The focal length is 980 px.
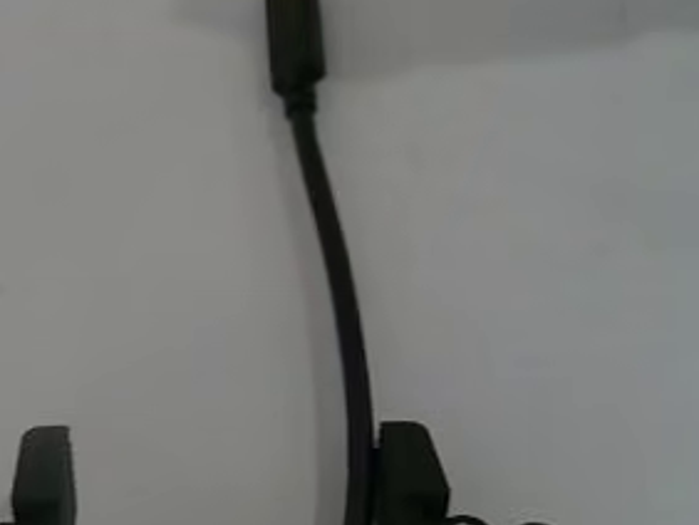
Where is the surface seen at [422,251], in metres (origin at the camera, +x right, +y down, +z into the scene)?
(0.014, -0.002, 0.196)

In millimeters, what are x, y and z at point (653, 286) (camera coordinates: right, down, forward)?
(56, 5, 193)

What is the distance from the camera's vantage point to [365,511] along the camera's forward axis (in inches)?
6.54

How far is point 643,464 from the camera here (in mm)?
175

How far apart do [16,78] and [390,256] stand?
103 millimetres

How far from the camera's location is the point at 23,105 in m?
0.224

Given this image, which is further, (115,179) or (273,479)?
(115,179)

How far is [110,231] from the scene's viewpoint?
20.5 cm

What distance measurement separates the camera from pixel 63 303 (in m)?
0.195

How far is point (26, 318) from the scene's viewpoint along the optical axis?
194 mm

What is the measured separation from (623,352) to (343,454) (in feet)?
0.177

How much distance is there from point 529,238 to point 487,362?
0.093ft

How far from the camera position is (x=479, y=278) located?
193 millimetres

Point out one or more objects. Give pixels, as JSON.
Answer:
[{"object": "cable", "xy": [340, 286]}]

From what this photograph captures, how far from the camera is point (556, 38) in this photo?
22.4cm

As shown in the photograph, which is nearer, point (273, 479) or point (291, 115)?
point (273, 479)

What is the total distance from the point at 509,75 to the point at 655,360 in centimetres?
7.0
